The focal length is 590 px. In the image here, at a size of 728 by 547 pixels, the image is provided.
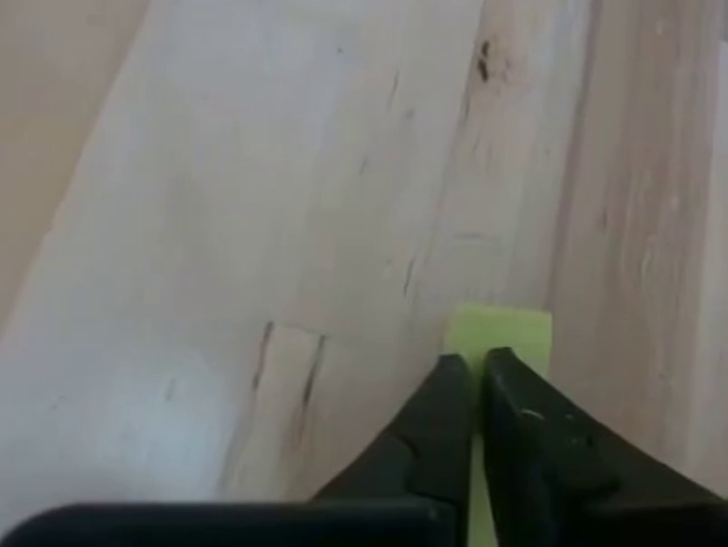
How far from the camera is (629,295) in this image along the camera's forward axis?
89 millimetres

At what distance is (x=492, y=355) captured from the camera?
93 mm

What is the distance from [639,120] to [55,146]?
0.095 m

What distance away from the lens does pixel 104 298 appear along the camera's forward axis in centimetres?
8.8

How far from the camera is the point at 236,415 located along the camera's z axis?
0.283 ft

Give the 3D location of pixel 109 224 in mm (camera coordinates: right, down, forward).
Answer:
(-37, -7, 90)

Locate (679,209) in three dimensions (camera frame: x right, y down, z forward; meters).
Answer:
(0.054, -0.011, 0.095)

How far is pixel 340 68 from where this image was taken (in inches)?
3.83

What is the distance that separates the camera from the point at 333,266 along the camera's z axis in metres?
0.091

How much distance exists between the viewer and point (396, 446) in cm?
6.8

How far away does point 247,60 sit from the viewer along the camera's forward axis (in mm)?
96

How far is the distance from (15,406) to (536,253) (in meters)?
0.079

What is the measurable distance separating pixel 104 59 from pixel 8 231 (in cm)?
3.0

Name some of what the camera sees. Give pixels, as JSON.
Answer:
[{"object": "thin yellow stick", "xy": [498, 329]}]

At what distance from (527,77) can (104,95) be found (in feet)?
0.224
